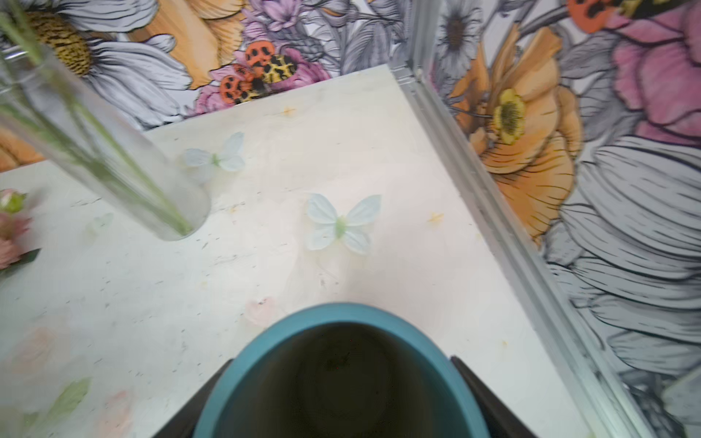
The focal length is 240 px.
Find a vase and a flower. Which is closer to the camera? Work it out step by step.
Vase: at (52, 110), depth ≈ 20.1 cm
Flower: at (522, 126), depth ≈ 31.2 cm
Depths: 20.1 < 31.2
Closer to the camera: vase
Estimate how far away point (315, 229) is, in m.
0.331
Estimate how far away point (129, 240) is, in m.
0.354
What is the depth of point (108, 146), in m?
0.234
